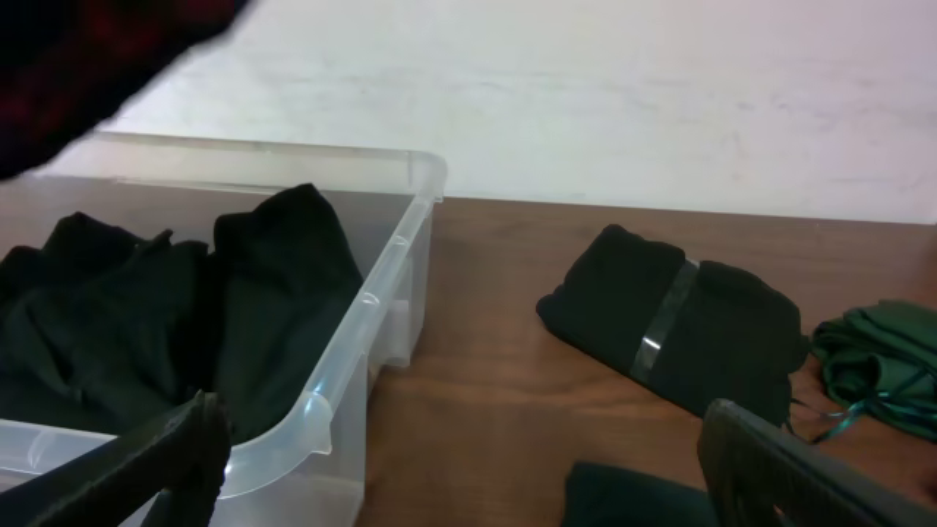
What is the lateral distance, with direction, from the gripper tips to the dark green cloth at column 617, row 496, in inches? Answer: 3.3 in to the right
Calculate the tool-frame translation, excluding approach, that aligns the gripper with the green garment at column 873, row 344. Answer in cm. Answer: 27.5 cm to the right; 11.2 cm down
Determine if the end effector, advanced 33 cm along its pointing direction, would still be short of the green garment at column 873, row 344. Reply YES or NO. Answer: NO
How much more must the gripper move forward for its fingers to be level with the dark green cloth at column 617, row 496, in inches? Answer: 4.3 in
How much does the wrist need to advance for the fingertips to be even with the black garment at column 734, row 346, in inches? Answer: 7.8 in
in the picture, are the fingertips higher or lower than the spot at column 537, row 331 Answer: lower
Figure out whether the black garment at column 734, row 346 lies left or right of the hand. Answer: right
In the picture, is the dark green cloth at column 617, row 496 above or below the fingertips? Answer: below
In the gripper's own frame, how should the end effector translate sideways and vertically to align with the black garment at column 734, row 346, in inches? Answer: 7.2 in to the right; 4.5 in down
